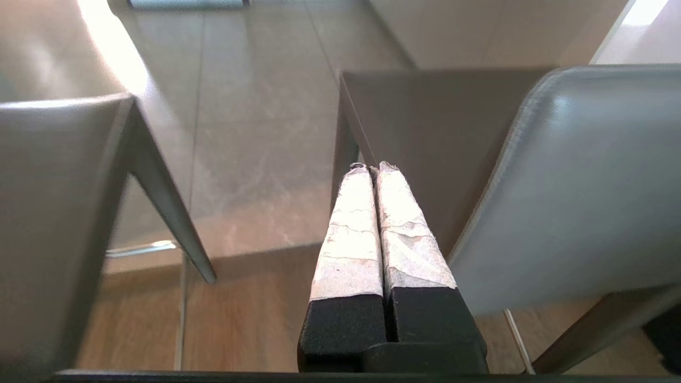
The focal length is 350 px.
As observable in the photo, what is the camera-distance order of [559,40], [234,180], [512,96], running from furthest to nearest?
[234,180]
[559,40]
[512,96]

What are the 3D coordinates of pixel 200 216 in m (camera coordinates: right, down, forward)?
(-0.422, 0.056, 1.030)

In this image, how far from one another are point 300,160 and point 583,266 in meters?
1.016

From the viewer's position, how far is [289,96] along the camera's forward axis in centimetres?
146.6

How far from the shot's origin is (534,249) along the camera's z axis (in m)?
0.238

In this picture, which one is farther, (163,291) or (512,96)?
(163,291)

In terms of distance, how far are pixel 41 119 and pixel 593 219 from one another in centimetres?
56.2

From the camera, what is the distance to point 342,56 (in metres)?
1.718

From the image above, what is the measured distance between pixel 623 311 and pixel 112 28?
2218 millimetres

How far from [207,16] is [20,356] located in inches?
80.12

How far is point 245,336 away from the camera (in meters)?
0.810

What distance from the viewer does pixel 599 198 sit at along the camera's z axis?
19.8cm

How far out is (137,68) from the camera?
58.97 inches

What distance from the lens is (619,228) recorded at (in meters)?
0.237

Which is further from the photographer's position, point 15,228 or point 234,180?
point 234,180

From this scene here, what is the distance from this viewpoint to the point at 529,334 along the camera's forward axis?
2.874 ft

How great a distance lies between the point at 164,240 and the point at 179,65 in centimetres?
95.7

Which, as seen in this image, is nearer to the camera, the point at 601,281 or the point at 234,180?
the point at 601,281

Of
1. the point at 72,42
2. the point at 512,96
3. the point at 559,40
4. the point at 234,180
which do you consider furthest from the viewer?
the point at 72,42

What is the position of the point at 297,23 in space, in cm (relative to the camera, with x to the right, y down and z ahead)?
(-24.5, -96.7, 190.5)

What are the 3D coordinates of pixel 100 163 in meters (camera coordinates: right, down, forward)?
(-0.270, -0.038, 0.382)

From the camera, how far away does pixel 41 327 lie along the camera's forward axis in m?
0.261

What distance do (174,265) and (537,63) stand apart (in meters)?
1.054
